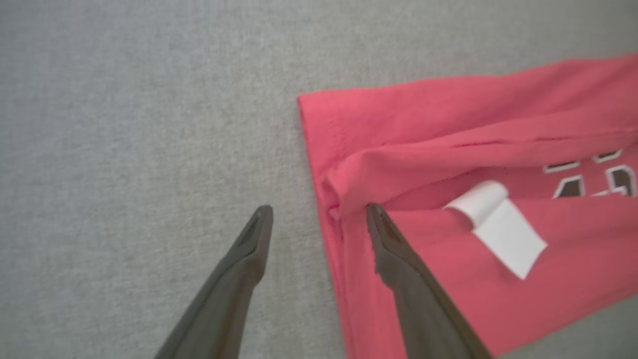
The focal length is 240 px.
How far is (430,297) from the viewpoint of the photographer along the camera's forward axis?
0.209 ft

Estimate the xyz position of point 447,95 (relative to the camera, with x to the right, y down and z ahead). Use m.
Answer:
(0.068, -0.050, 0.128)

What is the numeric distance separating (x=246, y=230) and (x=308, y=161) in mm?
52

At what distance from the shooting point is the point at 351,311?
0.11 m

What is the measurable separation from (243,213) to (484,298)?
13.2cm

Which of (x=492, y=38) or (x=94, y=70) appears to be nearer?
(x=94, y=70)

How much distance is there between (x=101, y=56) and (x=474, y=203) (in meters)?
0.21

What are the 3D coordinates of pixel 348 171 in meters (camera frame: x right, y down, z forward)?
(0.012, -0.008, 0.099)

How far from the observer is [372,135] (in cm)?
12.1

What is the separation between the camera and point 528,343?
12.6 cm

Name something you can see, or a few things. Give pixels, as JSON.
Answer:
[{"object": "red hem", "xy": [344, 209]}]

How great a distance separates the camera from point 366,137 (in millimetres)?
120

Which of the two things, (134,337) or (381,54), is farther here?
(381,54)

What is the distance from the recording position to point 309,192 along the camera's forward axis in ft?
0.41

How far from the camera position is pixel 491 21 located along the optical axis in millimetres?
161

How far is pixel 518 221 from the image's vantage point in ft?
0.42

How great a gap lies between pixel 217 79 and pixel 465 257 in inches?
6.27

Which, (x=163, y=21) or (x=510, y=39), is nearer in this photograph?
(x=163, y=21)
